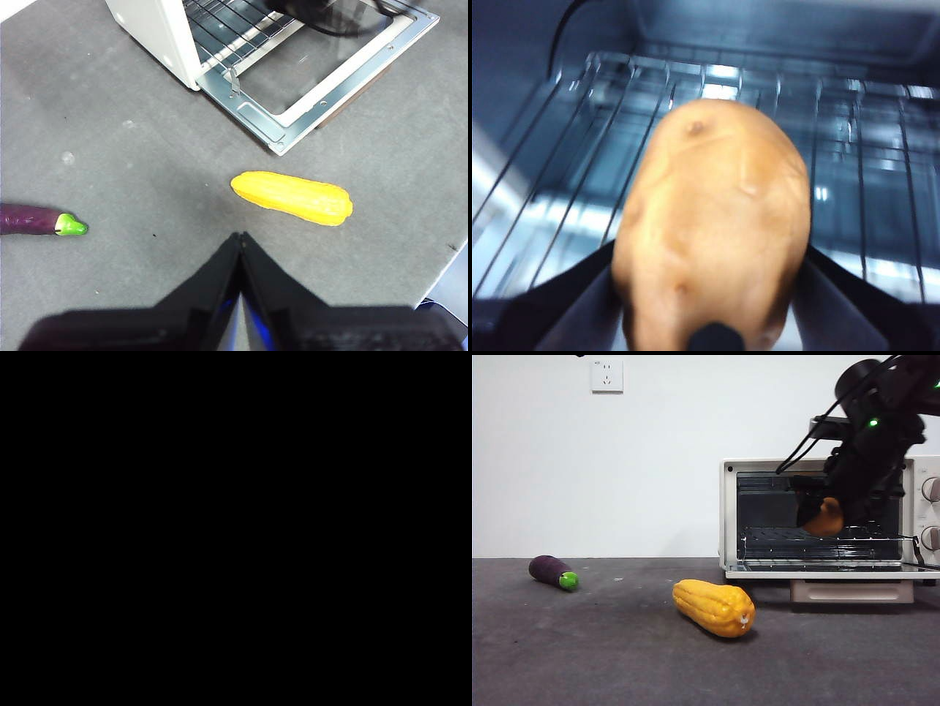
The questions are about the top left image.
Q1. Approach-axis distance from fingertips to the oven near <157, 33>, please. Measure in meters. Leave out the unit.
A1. 0.327

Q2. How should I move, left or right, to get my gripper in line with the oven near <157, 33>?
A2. left

